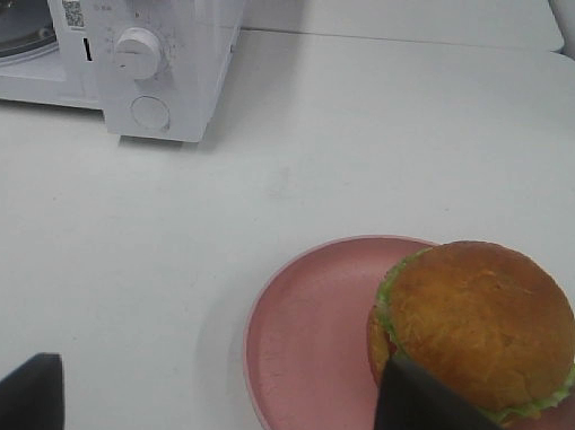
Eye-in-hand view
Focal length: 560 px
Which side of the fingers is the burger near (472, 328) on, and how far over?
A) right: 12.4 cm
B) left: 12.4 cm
A) right: 12.4 cm

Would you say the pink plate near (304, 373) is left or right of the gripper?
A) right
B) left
A) right

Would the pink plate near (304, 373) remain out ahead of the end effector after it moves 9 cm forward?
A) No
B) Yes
B) Yes

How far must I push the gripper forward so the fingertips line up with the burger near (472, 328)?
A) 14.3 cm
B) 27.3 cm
A) 14.3 cm

